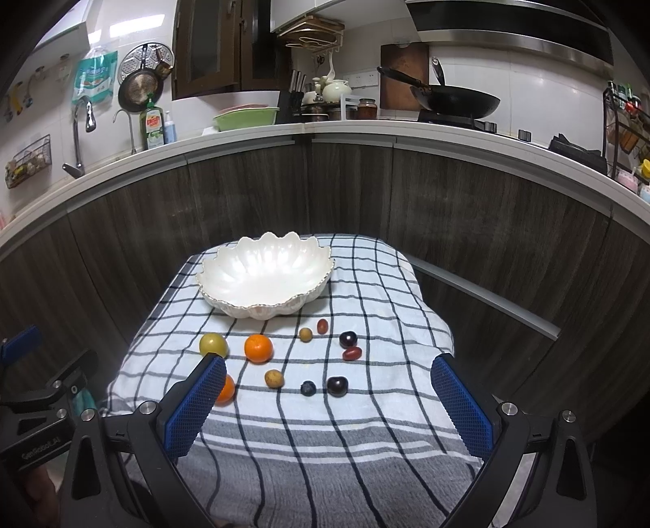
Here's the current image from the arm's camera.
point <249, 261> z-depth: 58.4 cm.
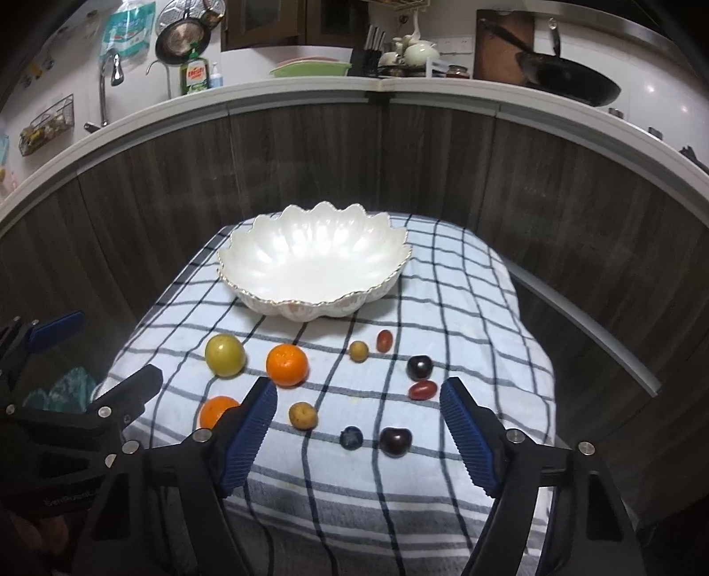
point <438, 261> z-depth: 45.8 cm.
